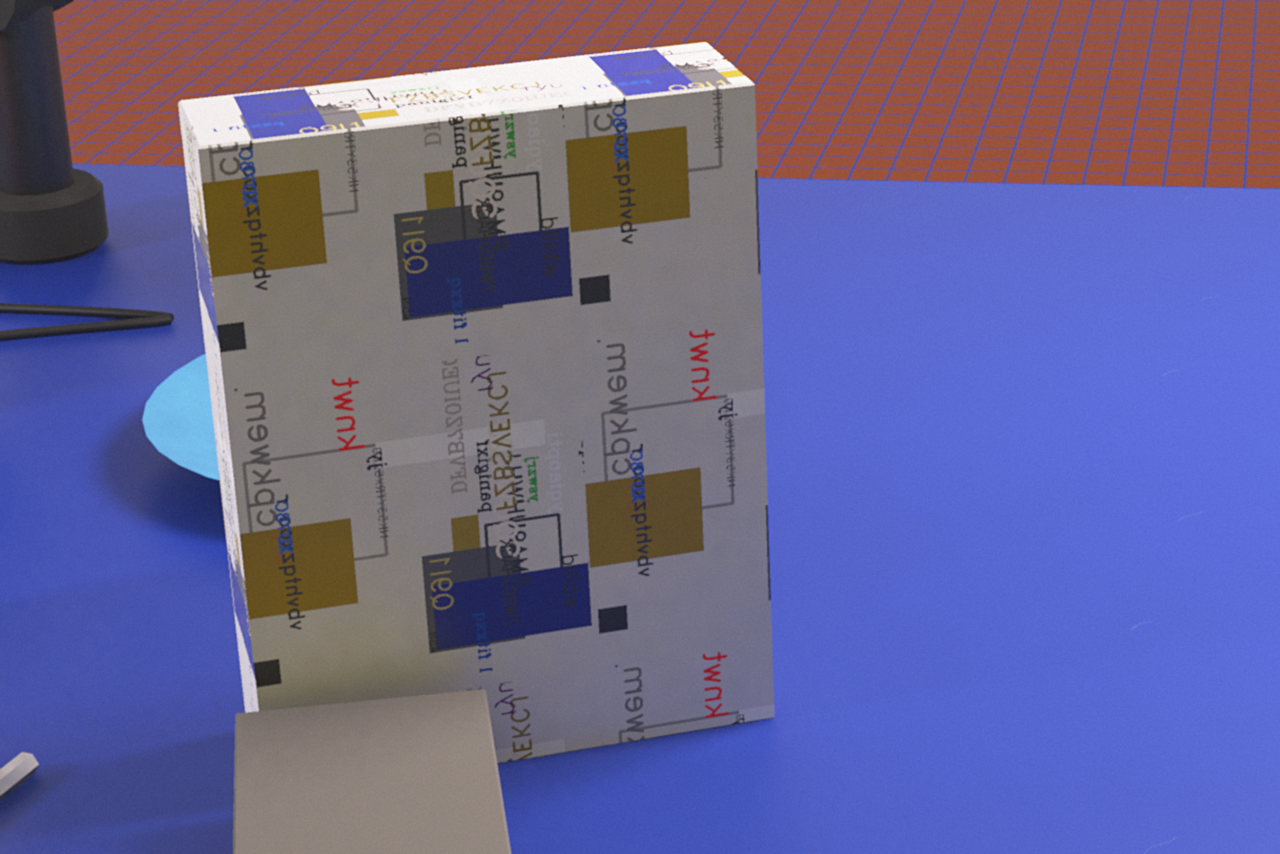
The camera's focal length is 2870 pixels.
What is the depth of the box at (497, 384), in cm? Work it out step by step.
Actual size ≈ 23.7 cm
Edge pixels: (463, 69), (539, 756)
Apparent size = √((539 − 463)² + (756 − 69)²) = 691 px
Distance = focal length × actual size ÷ apparent size = 2870 × 23.7 ÷ 691 = 98.4 cm
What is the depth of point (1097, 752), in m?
0.975
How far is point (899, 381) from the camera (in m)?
1.300
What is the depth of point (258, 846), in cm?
86.4
